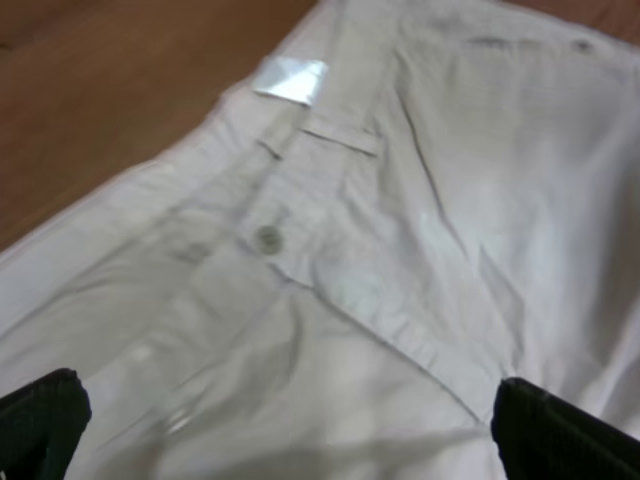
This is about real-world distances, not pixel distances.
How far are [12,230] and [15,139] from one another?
6.8 cm

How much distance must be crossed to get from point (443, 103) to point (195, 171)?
178 mm

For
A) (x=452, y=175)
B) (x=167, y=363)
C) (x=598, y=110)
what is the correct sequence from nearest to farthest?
(x=167, y=363), (x=452, y=175), (x=598, y=110)

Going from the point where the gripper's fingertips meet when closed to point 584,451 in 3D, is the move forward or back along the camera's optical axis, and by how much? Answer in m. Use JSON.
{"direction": "back", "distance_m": 0.025}

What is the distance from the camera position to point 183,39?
31.7cm

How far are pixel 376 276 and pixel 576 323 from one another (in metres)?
0.118

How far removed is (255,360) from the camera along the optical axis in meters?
0.239

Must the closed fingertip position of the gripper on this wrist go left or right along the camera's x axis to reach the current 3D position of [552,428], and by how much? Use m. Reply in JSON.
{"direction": "right", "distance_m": 0.048}

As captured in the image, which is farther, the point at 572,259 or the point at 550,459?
the point at 572,259

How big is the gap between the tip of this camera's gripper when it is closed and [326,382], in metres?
0.150

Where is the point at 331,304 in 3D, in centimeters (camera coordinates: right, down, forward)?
(0.6, 3.8, 25.3)

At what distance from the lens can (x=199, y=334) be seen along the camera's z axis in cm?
24.2

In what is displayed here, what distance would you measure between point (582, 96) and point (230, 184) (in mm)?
257

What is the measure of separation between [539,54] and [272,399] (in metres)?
0.309

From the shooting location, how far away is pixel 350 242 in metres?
0.268

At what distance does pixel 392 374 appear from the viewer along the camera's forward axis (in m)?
0.242

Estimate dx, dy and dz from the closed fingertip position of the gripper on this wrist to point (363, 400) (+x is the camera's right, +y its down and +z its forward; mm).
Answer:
(30, 53, 141)

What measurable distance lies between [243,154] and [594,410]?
0.815 ft

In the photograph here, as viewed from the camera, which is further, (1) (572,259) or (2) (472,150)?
(2) (472,150)

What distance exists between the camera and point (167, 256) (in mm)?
257

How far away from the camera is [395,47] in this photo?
32.5 cm

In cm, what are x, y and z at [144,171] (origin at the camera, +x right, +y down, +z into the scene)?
(-11.5, -4.5, 27.6)

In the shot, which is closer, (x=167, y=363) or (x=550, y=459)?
(x=550, y=459)

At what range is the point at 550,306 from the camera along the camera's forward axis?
0.861ft

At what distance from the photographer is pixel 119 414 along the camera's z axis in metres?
0.224

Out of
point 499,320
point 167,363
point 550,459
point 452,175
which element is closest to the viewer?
point 550,459

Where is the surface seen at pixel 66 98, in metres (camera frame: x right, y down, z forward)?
(-0.179, -0.100, 0.292)
